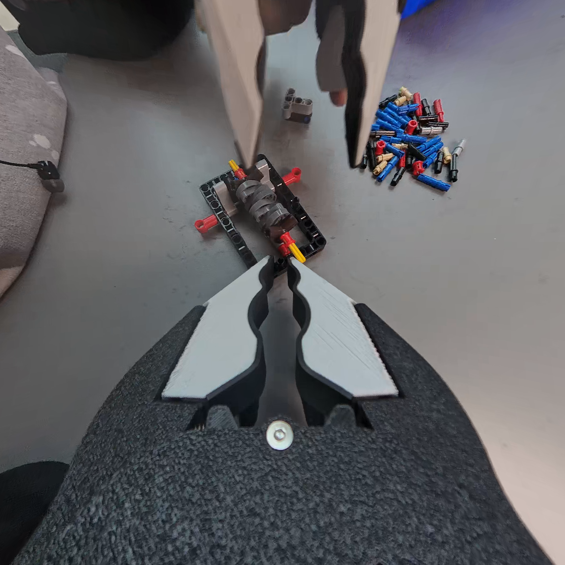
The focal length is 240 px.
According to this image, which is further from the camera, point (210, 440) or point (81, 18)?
point (81, 18)

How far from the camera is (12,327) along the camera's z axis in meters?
0.160

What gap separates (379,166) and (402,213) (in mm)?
40

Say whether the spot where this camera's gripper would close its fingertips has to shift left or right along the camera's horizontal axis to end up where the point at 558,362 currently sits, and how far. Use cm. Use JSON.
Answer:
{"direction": "right", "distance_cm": 17.0}

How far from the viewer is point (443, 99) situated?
205 mm

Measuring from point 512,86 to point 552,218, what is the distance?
129 millimetres

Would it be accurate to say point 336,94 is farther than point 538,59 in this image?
No

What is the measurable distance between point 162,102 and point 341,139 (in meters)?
0.163

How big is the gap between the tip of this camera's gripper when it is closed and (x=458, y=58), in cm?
25.8

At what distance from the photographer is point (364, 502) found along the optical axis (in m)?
0.042

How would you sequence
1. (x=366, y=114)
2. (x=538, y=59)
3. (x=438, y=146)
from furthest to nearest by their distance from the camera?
(x=538, y=59), (x=438, y=146), (x=366, y=114)

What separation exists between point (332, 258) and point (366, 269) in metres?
0.024

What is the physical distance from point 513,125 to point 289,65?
199 millimetres

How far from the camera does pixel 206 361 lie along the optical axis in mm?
72

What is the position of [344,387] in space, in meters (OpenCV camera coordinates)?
(0.017, 0.029, 0.066)

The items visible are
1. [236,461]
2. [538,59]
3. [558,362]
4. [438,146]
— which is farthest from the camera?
[538,59]

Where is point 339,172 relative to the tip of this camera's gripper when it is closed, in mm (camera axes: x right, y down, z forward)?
(45, -72, 35)

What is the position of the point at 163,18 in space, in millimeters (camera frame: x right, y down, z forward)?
(-112, -249, 224)

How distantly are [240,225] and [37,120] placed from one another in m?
0.179

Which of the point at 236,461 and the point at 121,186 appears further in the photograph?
the point at 121,186

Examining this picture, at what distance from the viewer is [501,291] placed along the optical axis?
0.159 metres

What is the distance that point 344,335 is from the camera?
8.2 centimetres

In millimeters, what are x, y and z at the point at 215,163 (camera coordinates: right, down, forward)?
(-55, -97, 193)

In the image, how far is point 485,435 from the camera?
136mm

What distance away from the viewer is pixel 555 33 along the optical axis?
0.222 meters

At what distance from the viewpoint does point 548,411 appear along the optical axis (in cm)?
13.8

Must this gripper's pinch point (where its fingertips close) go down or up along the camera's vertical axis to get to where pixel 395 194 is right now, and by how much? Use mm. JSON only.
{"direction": "up", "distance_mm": 52}
